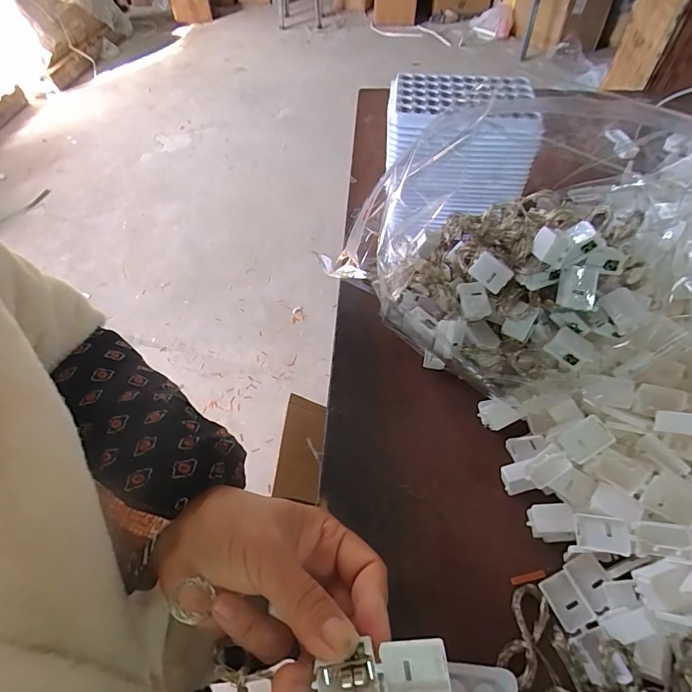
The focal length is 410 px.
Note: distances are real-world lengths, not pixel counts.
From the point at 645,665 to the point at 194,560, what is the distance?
0.792ft

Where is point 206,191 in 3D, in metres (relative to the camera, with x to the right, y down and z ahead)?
(-0.613, -0.679, 1.801)

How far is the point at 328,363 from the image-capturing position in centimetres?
116.8

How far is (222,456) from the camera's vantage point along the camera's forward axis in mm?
237

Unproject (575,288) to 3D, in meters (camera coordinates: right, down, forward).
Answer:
(0.149, -0.037, 0.266)

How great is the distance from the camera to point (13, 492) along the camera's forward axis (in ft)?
0.534

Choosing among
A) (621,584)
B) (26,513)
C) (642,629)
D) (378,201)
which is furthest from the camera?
(378,201)

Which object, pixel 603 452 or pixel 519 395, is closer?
pixel 603 452

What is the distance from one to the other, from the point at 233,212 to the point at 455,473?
5.493ft

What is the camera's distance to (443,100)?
1.180 feet

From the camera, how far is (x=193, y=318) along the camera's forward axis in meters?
1.318

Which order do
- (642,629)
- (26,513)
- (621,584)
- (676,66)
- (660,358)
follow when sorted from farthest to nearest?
(676,66) > (660,358) > (621,584) > (642,629) > (26,513)

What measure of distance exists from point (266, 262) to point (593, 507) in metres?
1.401

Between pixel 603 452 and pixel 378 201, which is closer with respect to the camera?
pixel 603 452

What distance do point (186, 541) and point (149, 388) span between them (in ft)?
0.380

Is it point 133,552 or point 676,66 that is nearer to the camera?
point 133,552

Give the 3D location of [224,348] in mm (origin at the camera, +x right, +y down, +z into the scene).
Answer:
(-367, 8, 1233)

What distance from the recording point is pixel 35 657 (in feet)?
0.508

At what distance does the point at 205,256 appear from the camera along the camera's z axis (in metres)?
1.537

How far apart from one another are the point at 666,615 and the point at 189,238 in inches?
67.12

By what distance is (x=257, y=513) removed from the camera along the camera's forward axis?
21.6 centimetres

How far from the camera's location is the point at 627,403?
26.4 cm

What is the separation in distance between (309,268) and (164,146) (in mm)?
1132
